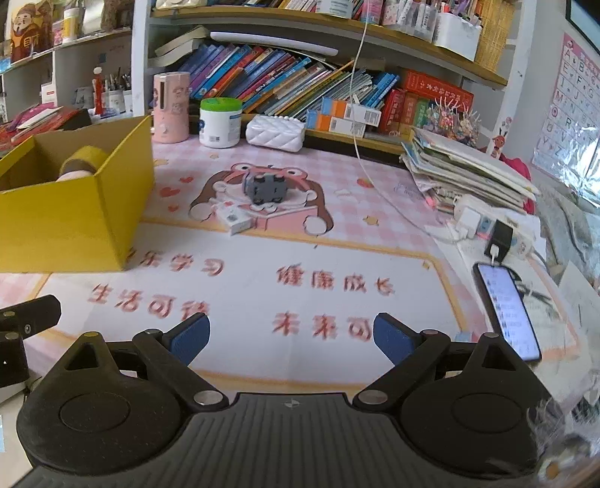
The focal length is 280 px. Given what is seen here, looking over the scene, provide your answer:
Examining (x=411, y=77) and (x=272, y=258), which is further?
(x=411, y=77)

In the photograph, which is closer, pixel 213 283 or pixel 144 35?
pixel 213 283

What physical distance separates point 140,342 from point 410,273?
1.126 feet

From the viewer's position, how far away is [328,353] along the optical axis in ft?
0.808

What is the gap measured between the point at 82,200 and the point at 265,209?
0.852ft

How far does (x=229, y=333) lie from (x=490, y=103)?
86.4cm

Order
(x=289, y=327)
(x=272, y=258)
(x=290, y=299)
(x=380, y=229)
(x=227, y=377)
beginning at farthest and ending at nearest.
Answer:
(x=380, y=229) → (x=272, y=258) → (x=290, y=299) → (x=289, y=327) → (x=227, y=377)

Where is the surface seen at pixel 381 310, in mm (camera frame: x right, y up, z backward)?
(102, -68, -294)

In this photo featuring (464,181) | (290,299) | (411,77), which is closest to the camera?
(290,299)

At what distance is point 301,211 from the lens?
423 mm

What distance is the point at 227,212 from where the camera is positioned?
367 millimetres

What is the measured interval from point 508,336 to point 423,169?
336 mm

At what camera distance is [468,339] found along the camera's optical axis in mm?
271

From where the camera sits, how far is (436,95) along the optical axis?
61.4cm

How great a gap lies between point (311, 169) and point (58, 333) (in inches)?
20.08

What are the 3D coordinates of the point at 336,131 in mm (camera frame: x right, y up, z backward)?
(116, 294, -651)

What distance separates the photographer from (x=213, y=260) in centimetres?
31.8

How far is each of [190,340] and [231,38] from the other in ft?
2.317

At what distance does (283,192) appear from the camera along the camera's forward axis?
16.76 inches

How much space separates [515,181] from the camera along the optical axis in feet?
1.409

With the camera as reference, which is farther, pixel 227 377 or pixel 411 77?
pixel 411 77

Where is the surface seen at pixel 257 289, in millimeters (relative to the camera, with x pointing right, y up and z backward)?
(-34, -43, -295)

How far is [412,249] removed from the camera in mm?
391
